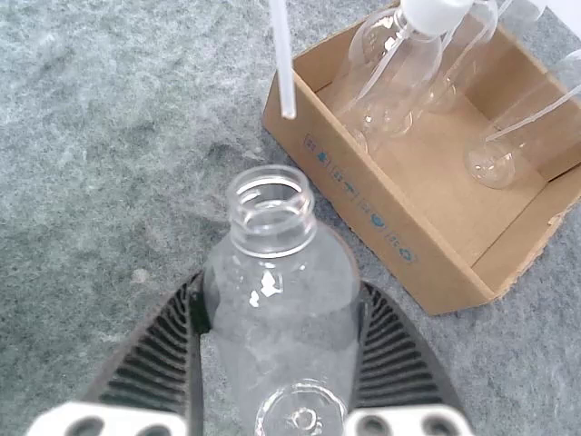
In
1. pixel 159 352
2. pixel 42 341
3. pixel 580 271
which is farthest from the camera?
pixel 580 271

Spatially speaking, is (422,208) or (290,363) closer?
(290,363)

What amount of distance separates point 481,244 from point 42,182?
25.6cm

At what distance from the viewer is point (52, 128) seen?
0.23 meters

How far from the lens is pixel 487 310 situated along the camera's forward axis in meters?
0.24

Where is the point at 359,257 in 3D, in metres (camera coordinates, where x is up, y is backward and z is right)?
(-0.024, -0.240, 0.043)

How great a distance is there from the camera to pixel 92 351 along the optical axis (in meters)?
0.19

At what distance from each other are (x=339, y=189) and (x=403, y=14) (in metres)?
0.10

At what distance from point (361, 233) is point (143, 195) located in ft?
0.41

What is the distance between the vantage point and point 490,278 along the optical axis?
0.21 m

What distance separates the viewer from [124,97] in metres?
0.25

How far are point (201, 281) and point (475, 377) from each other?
0.18 meters

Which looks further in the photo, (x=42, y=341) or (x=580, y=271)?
(x=580, y=271)

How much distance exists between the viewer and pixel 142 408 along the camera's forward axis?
8.0 cm

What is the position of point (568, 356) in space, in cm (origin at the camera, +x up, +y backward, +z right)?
(-8.2, -24.1, 16.6)

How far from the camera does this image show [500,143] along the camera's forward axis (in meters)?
0.27

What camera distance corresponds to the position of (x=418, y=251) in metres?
0.21

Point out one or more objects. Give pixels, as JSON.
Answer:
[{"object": "uncapped clear bottle", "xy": [277, 272]}]
